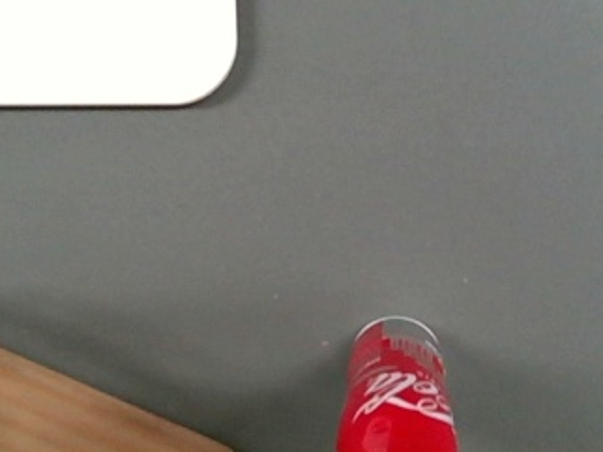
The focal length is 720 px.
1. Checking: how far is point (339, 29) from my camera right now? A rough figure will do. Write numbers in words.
Fifteen inches.
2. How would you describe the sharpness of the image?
Slightly soft and grainy
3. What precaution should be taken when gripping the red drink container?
Grip it gently to avoid denting it
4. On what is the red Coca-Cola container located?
The red Coca-Cola container is on a grey surface.
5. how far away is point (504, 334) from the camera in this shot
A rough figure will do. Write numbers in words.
Sixteen inches.
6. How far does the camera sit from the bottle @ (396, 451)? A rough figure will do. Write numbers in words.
Eleven inches.
